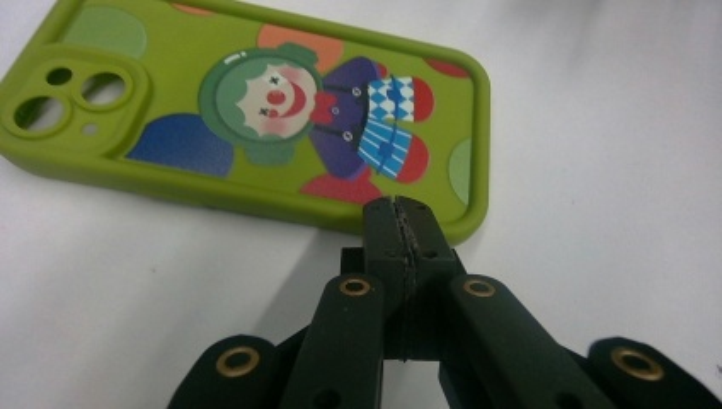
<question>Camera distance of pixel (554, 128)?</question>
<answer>147 mm</answer>
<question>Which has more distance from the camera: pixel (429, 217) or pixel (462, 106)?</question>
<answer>pixel (462, 106)</answer>
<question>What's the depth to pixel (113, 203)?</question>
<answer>113 mm</answer>
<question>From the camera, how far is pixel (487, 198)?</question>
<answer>117 mm</answer>
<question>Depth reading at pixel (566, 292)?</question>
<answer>122 mm</answer>
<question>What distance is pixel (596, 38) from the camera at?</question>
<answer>172 mm</answer>
